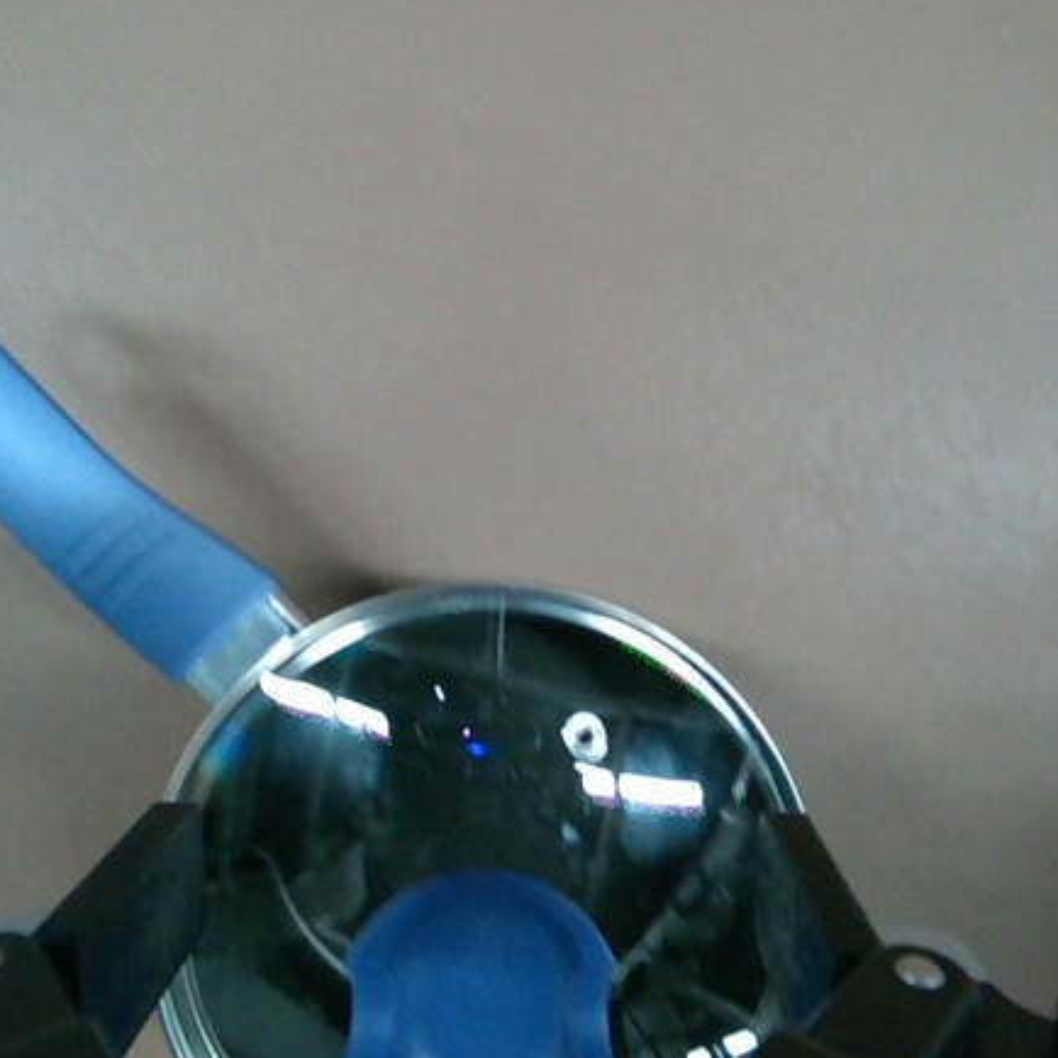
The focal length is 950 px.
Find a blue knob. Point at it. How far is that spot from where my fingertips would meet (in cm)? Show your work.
Where the fingertips would meet: pixel (482, 865), depth ≈ 16.4 cm
Blue knob: pixel (479, 986), depth ≈ 18.9 cm
Forward = object depth − fingertip depth = 18.9 − 16.4 = 2.5 cm
Right of the fingertips ≈ -0.2 cm
Down from the fingertips ≈ 3.4 cm
Distance = √(forward² + right² + down²) = √(2.5² + (-0.2)² + 3.4²) = 4.2 cm
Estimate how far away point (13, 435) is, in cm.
22.3
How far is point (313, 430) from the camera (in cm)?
32.0
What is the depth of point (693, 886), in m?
0.24
